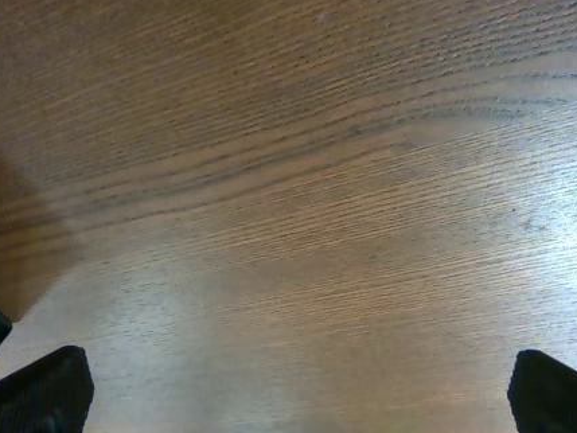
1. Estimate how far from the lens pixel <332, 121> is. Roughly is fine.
~19 centimetres
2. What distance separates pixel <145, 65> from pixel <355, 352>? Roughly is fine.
~19 centimetres
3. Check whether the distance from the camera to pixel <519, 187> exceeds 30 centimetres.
no
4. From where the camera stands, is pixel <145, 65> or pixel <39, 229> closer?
pixel <145, 65>
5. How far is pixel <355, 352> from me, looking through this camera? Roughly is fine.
~26 centimetres
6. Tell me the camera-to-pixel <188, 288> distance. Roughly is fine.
~25 centimetres
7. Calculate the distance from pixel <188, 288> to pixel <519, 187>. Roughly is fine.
~18 centimetres
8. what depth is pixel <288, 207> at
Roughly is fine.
~21 centimetres
